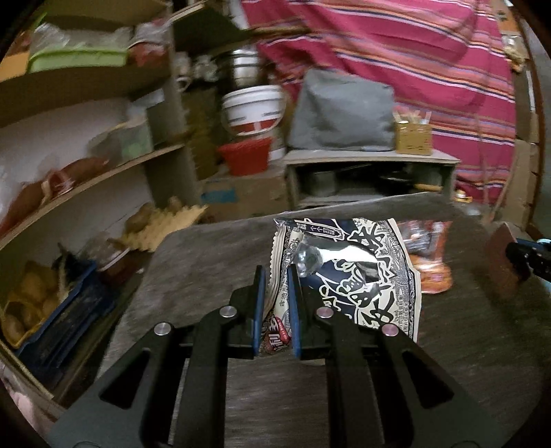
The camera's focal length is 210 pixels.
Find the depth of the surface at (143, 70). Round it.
The surface at (143, 70) sits about 45 centimetres away.
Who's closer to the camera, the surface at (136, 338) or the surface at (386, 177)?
I'd say the surface at (136, 338).
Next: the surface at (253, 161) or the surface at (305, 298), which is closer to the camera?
The nearer one is the surface at (305, 298).
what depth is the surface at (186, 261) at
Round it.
It's 38 centimetres away.
